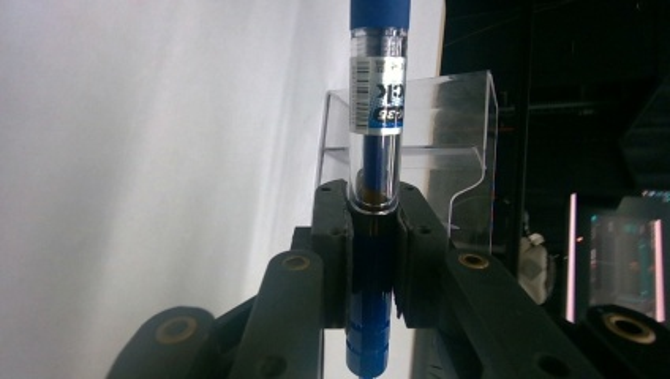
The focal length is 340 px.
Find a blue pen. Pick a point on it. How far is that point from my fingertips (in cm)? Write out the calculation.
Where the fingertips would meet: at (361, 209), depth ≈ 11.2 cm
Blue pen: at (380, 16), depth ≈ 7.2 cm
Ahead = object depth - fingertip depth = 7.2 - 11.2 = -4.0 cm
Right of the fingertips ≈ 0.1 cm
Down from the fingertips ≈ -4.3 cm
Straight-line distance = √(ahead² + right² + down²) = √((-4.0)² + 0.1² + (-4.3)²) = 5.9 cm
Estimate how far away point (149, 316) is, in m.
0.129
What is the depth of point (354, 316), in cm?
9.4
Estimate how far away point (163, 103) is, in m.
0.131
